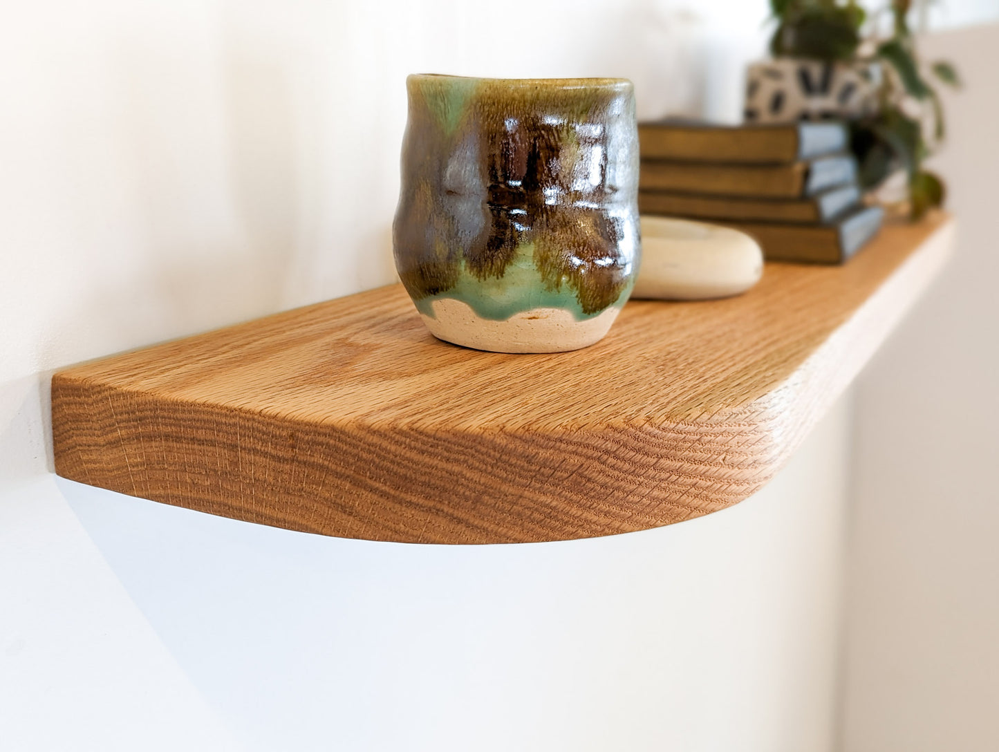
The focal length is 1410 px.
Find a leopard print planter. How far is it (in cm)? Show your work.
Location: (810, 90)
Edge pixels: (747, 94), (879, 85)
Size in pixels = sqrt((879 - 747)^2 + (94 - 85)^2) = 132 px
Physical size: about 9.7 cm
Depth = focal length * physical size / size in pixels = 1410 * 9.7 / 132 = 103.6 cm
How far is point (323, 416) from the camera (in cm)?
48.2
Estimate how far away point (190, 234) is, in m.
0.574
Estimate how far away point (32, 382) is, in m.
0.522
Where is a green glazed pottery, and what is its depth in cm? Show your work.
Location: (518, 209)
Edge pixels: (516, 350), (520, 79)
Size in pixels = sqrt((520 - 516)^2 + (350 - 79)^2) = 271 px
Physical size: about 10.5 cm
Depth = focal length * physical size / size in pixels = 1410 * 10.5 / 271 = 54.6 cm
